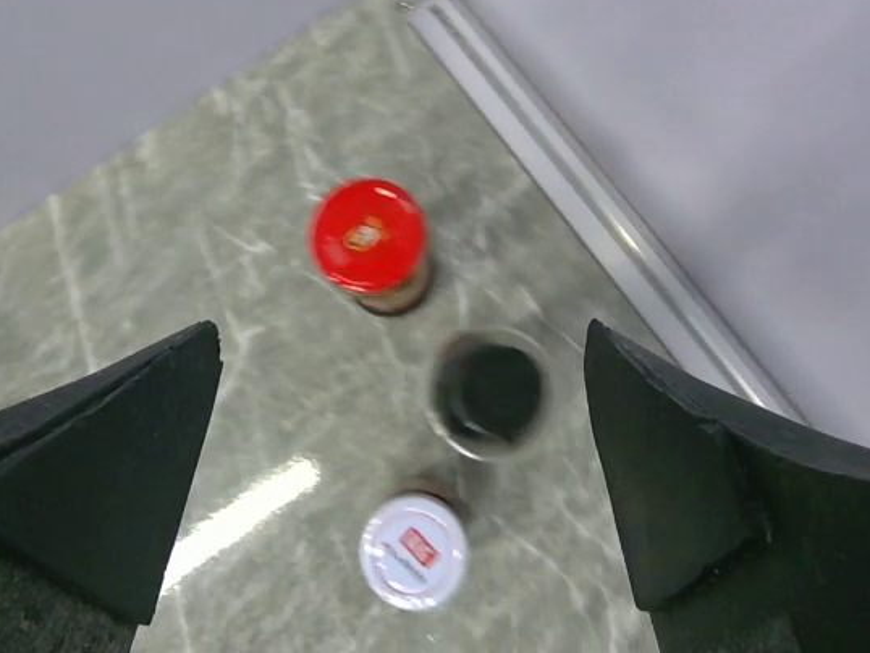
The red-capped jar at column 369, row 241 is at a depth of 35.5 cm.
A grasp on the white-lidded jar at column 413, row 551 requires a jaw opening of about 6.1 cm.
The range from the camera to the white-lidded jar at column 413, row 551 is 35.7 cm.
